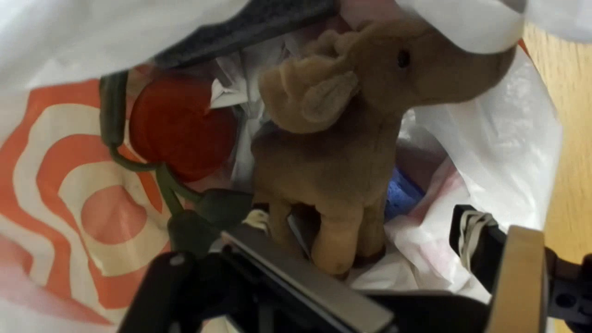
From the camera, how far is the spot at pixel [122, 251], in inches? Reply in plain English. From where the picture was taken, the spot at pixel [122, 251] is about 11.0 inches away.
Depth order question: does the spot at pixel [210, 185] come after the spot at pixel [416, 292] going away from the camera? yes
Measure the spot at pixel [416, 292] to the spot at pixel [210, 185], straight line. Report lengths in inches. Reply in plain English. The segment joining the spot at pixel [416, 292] and the spot at pixel [210, 185] has a length of 7.6 inches.
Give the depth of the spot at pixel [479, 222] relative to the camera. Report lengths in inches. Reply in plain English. Seen from the camera, the spot at pixel [479, 222] lies at a depth of 5.6 inches.
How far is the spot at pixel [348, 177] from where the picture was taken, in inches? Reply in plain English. Looking through the camera, the spot at pixel [348, 177] is about 7.5 inches away.
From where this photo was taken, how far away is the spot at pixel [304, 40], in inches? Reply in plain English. From the viewpoint of this photo, the spot at pixel [304, 40] is 9.8 inches away.
